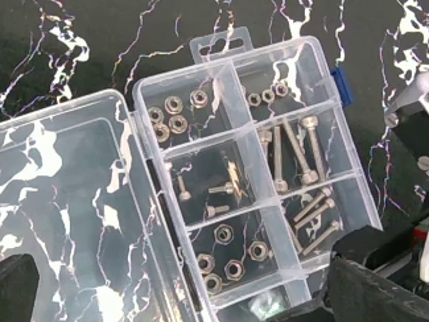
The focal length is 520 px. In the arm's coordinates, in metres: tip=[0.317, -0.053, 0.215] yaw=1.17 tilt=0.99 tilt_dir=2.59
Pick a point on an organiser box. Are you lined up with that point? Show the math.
Organiser box: pixel (220, 46)
Where the gripper would land if it went straight down: (120, 265)
Error right in the image ≈ 0.068 m
Error up in the image ≈ 0.158 m
Image right, in the arm's axes = (cos(yaw), sin(yaw)) = (cos(1.17), sin(1.17)) = (0.390, 0.921)
Image up, in the arm's axes = (-sin(yaw), cos(yaw)) = (-0.921, 0.390)
Move = error right × image right + error up × image up = 0.068 × (0.390, 0.921) + 0.158 × (-0.921, 0.390) = (-0.119, 0.124) m
New position = tip + move = (0.317, -0.053) + (-0.119, 0.124) = (0.198, 0.071) m
Distance to move = √((-0.119)² + 0.124²) = 0.172 m
Lined up (within 0.02 m)? 0.172 ≥ 0.02, so no
